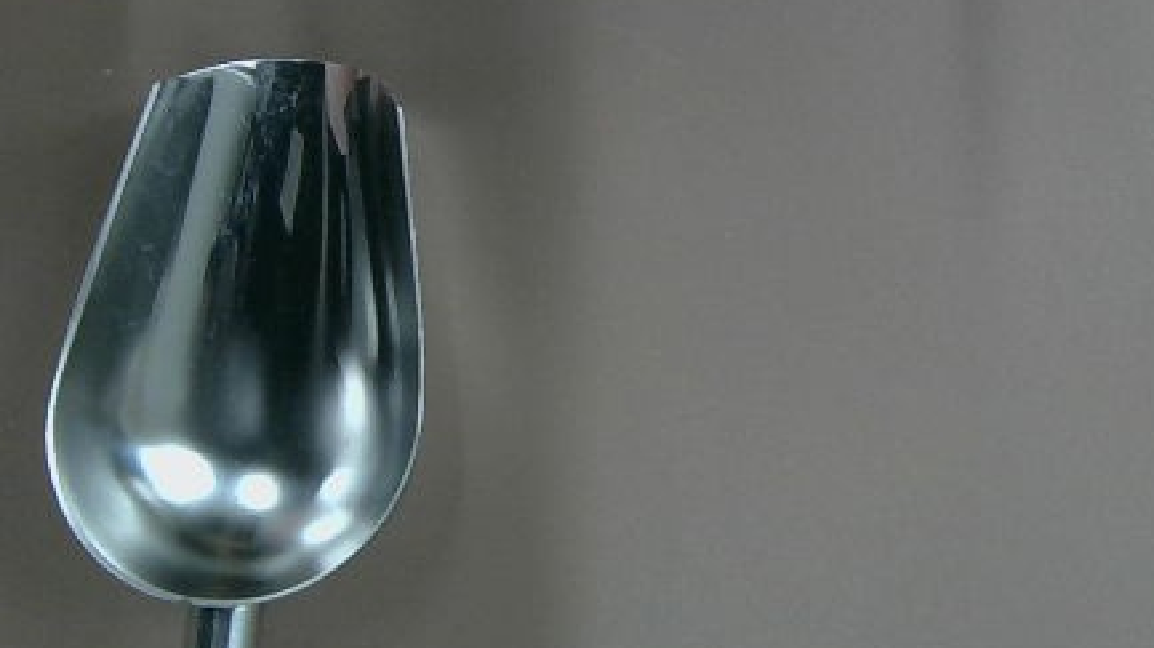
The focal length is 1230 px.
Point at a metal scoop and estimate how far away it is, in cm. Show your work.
Position in the image: (235, 372)
Edges: (45, 424), (381, 520)
Span in pixels = √((381 - 45)² + (520 - 424)²) = 349 px
True span ≈ 9.0 cm
Depth = focal length · true span / span in pixels = 1230 · 9.0 / 349 = 31.7 cm
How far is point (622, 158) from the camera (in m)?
0.355
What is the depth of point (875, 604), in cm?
36.0
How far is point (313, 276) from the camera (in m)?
0.329
